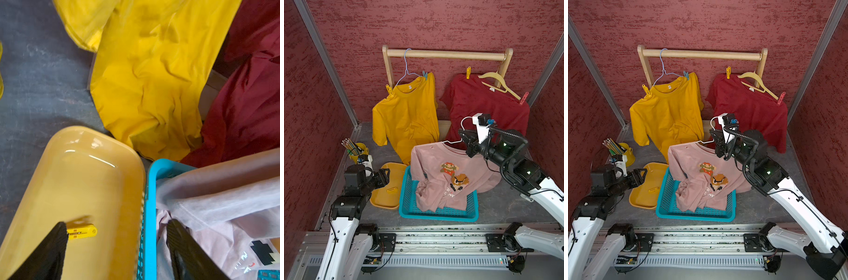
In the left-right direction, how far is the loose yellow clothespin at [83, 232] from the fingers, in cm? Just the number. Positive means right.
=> -5.1
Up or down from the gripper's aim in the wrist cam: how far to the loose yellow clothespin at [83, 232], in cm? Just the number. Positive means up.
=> -13.5
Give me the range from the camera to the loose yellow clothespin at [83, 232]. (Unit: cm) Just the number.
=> 23.6
